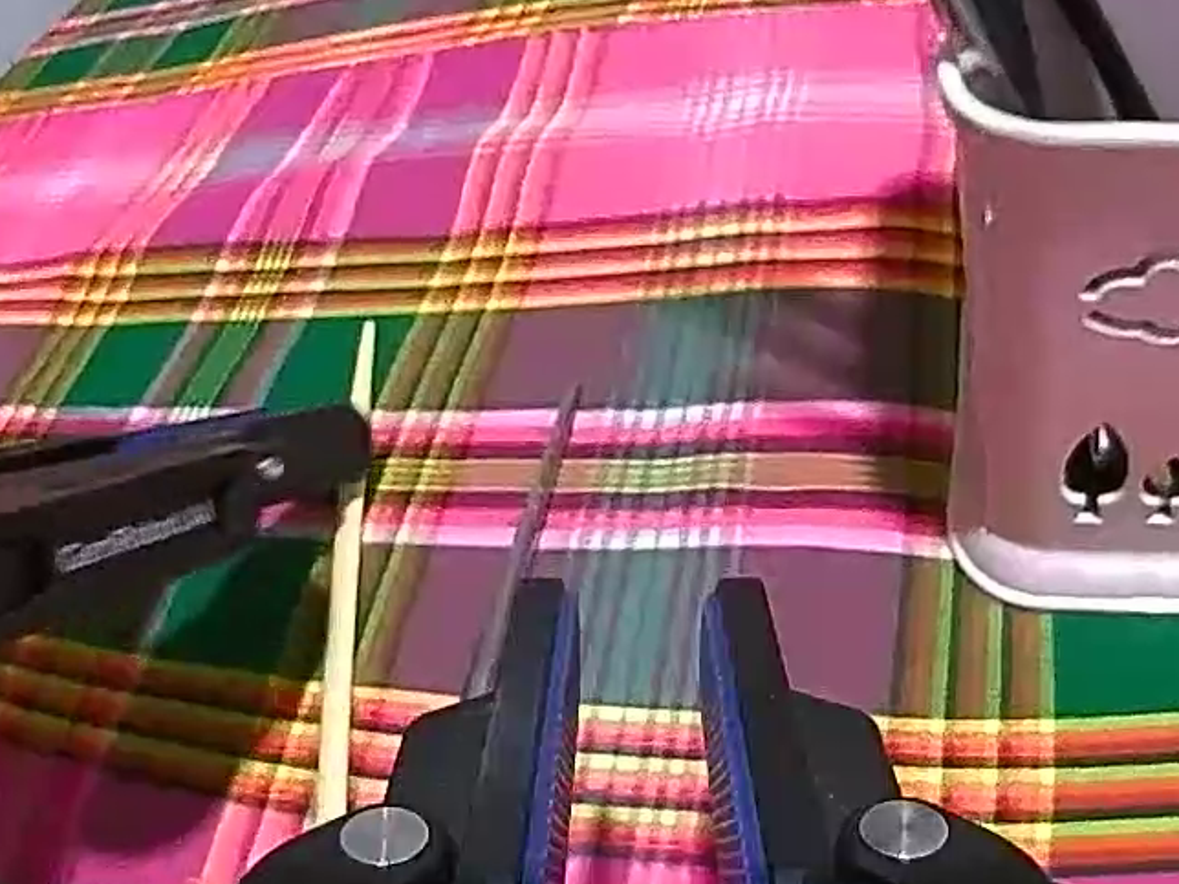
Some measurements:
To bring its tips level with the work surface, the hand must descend 3.2 inches.
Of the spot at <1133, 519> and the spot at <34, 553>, the spot at <1133, 519> is lower.
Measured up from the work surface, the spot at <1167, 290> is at 3.1 inches.
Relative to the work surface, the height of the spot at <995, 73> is 4.1 inches.
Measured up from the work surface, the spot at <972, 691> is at 0.0 inches.
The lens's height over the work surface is 7.8 inches.
